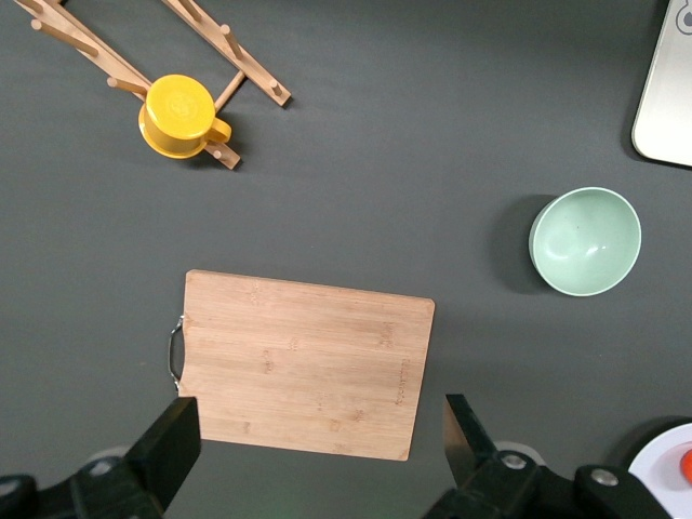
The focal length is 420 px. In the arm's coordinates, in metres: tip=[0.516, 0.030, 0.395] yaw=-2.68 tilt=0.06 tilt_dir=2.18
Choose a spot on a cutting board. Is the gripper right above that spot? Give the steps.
Cutting board: at (303, 361)
Where the gripper would land: (339, 267)
Offset right in the picture ≈ -0.052 m
Offset up in the picture ≈ -0.127 m
Picture right, in the arm's axes = (cos(yaw), sin(yaw)) = (cos(-2.68), sin(-2.68)) = (-0.895, -0.445)
Picture up, in the arm's axes = (-sin(yaw), cos(yaw)) = (0.445, -0.895)
Move = offset right * picture right + offset up * picture up = -0.052 * (-0.895, -0.445) + (-0.127) * (0.445, -0.895) = (-0.010, 0.137) m
Goal = tip + move = (0.516, 0.030) + (-0.010, 0.137) = (0.506, 0.167) m
Length of the move = sqrt((-0.010)^2 + 0.137^2) = 0.137 m
Lined up (within 0.02 m)? 0.137 >= 0.02, so no
